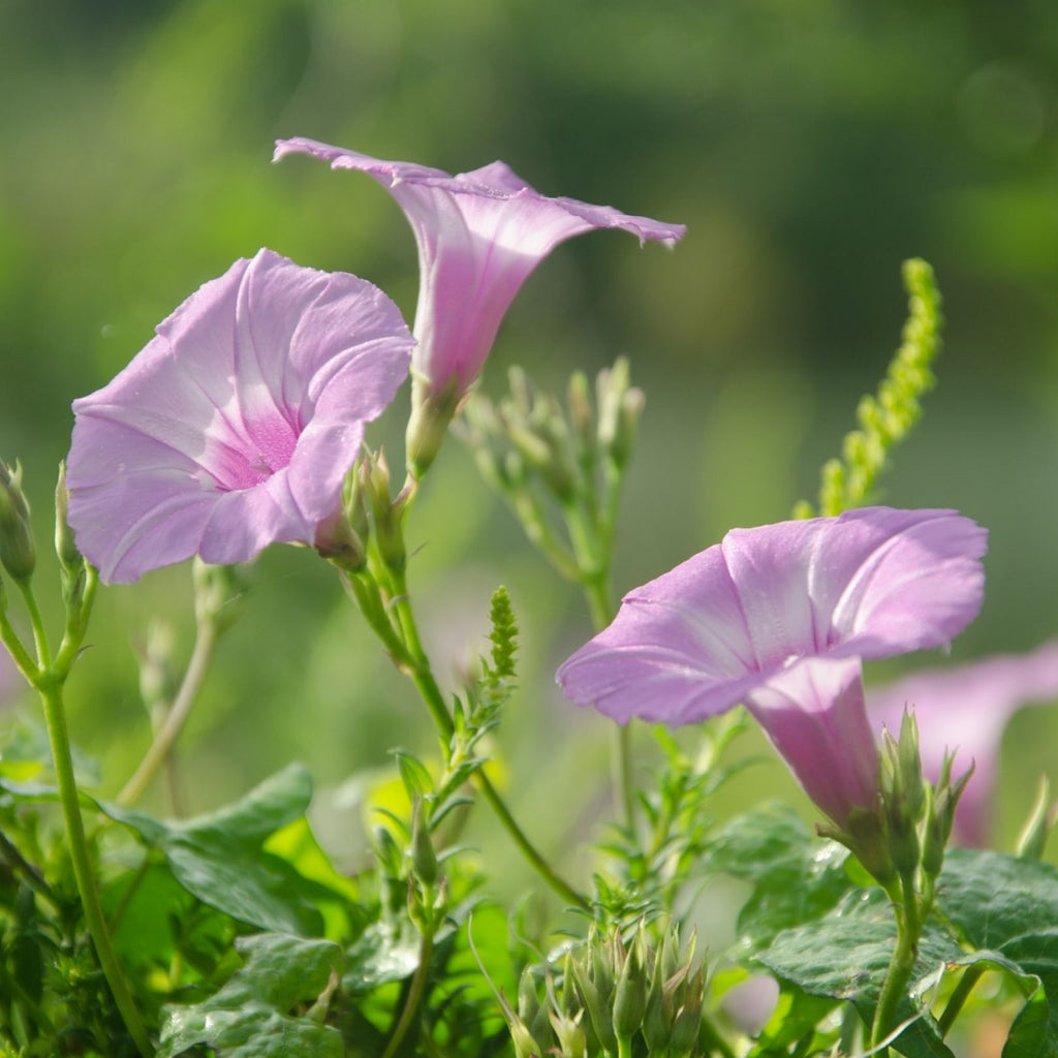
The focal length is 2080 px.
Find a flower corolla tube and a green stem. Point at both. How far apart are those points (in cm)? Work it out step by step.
Flower corolla tube: at (789, 633), depth ≈ 21.4 cm
Green stem: at (443, 719), depth ≈ 21.7 cm
Offset in the image plane ≈ 3.7 cm
Depth offset = 21.7 − 21.4 = 0.3 cm
Total distance = √(offset in the image plane² + depth offset²) = √(3.7² + 0.3²) = 3.7 cm
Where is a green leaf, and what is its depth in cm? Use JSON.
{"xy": [239, 854], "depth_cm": 23.7}
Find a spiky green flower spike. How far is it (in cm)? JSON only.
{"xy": [887, 403], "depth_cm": 26.8}
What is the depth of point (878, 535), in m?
0.205
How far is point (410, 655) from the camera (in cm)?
22.0
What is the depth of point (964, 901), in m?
0.216
